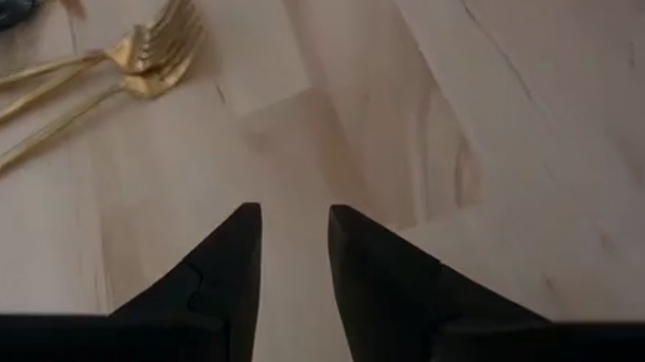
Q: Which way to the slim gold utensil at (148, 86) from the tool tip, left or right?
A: left
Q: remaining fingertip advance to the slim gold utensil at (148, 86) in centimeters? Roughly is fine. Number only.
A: 17
